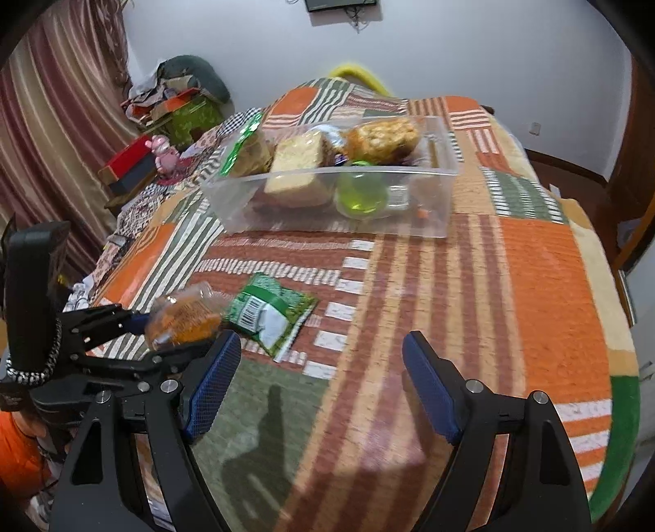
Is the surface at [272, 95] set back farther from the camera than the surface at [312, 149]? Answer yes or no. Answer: Yes.
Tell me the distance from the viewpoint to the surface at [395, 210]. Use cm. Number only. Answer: 20.4
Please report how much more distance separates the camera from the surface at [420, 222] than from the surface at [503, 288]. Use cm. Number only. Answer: 4.3
